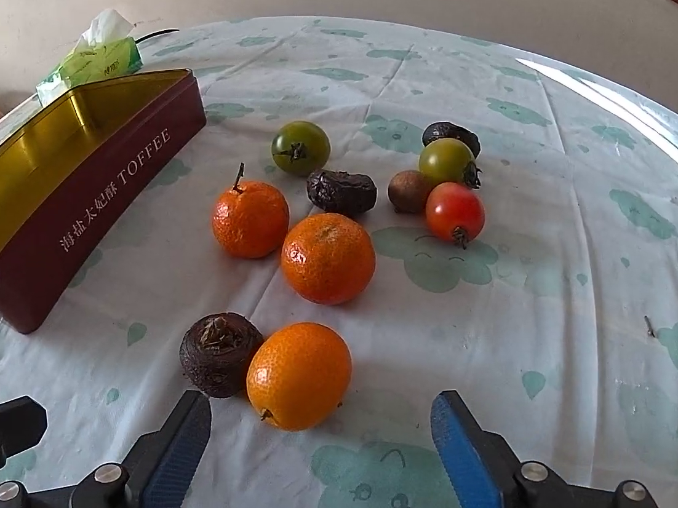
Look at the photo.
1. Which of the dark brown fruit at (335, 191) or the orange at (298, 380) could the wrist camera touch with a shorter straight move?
the orange
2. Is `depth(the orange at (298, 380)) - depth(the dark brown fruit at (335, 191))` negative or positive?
negative
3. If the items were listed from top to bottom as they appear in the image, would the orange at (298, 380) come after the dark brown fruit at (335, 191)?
yes
